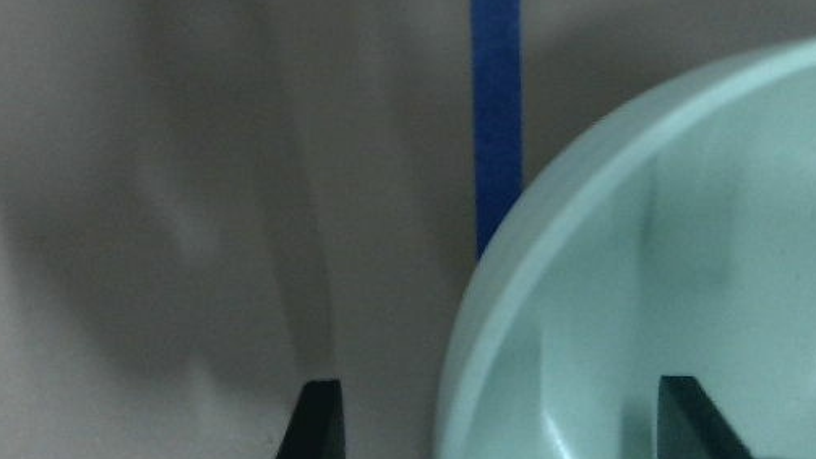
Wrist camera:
Give the end-effector-frame move to the green bowl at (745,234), all three parts. -> The green bowl is 5.2 cm to the right, 3.8 cm up and 0.4 cm forward.
